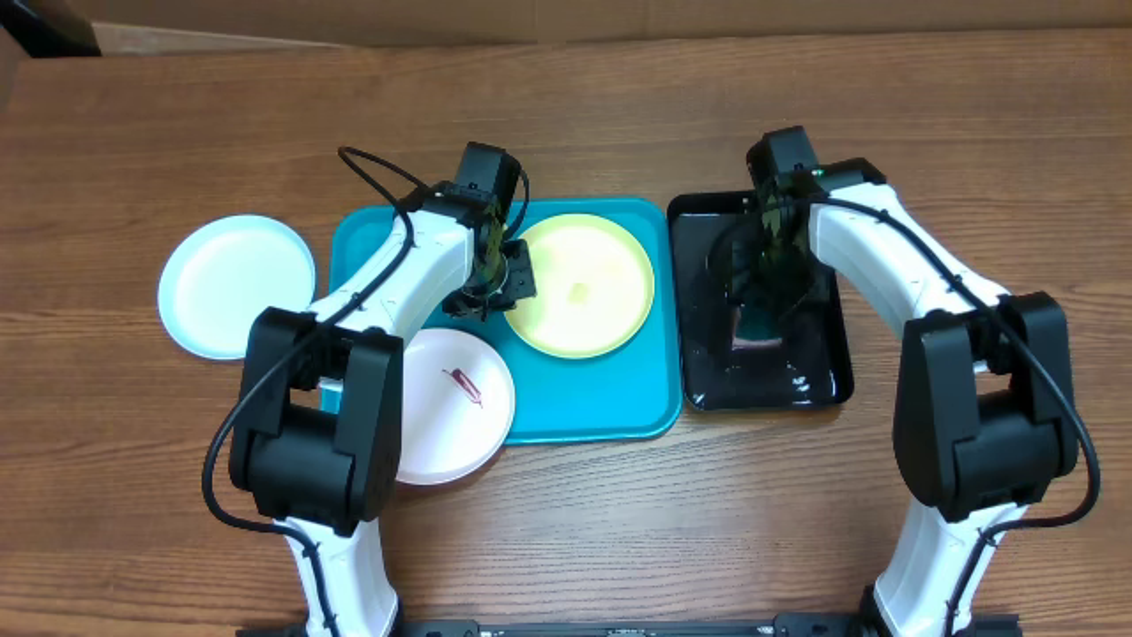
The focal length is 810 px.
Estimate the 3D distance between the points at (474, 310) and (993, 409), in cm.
50.2
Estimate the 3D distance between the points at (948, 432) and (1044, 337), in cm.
8.0
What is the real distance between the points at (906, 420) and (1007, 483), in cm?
6.9
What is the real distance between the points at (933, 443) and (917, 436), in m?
0.020
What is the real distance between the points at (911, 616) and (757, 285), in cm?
34.1
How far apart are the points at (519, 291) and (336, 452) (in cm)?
37.4
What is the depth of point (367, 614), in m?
0.642
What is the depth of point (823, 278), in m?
0.836
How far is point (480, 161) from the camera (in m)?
0.751
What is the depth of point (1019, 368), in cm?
52.7
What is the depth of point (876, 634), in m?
0.690
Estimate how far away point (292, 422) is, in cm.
51.4
